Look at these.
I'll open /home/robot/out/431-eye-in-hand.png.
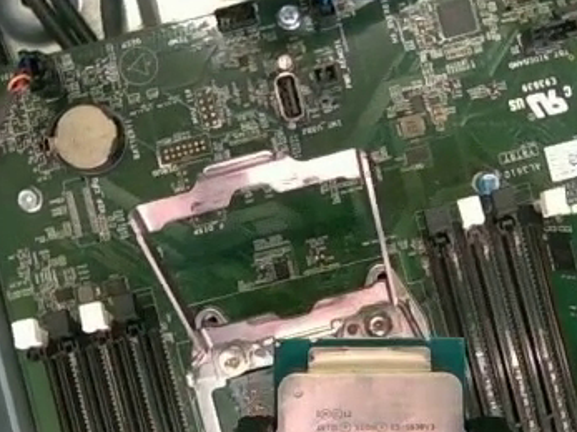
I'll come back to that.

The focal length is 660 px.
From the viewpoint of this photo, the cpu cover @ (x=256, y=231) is 21.1 centimeters away.
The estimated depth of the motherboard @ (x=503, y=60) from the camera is 20.4 centimeters.
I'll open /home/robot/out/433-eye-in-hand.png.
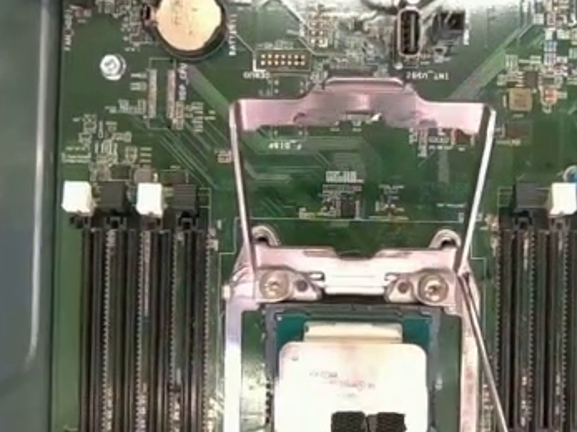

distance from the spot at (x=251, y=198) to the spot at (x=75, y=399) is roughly 8.0 centimeters
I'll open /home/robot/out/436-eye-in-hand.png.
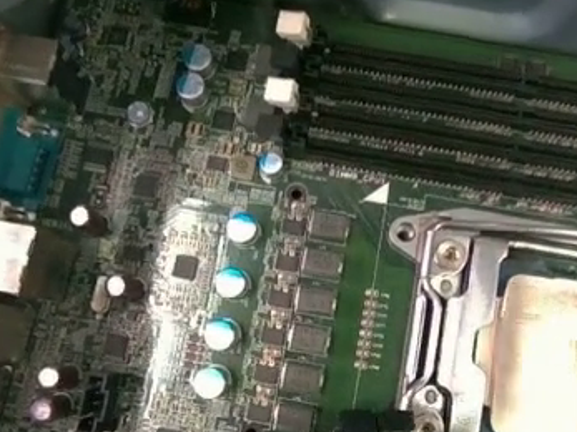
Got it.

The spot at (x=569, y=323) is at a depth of 17.1 centimeters.
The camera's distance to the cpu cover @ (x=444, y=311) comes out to 17.7 centimeters.
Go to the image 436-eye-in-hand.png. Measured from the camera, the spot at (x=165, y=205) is 19.1 centimeters away.
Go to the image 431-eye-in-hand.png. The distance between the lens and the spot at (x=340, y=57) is 20.8 centimeters.
